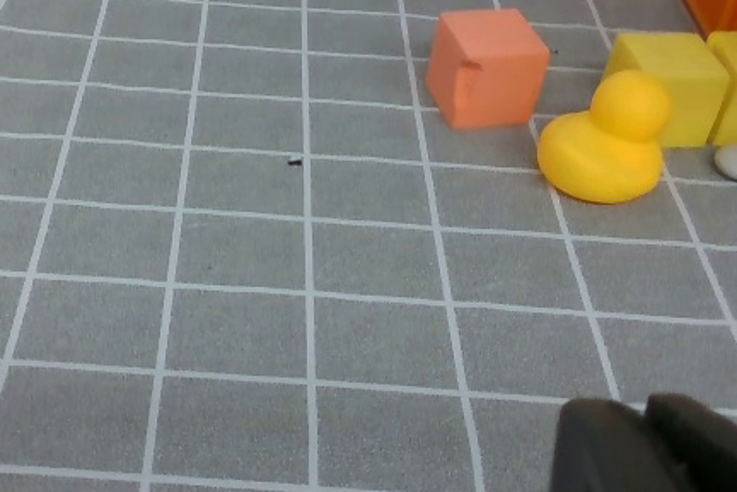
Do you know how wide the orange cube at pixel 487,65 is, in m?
0.056 meters
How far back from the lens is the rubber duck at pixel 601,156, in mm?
432 millimeters
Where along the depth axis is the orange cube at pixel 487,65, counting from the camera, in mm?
460 millimeters
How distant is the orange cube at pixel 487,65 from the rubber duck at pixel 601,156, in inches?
2.5 inches
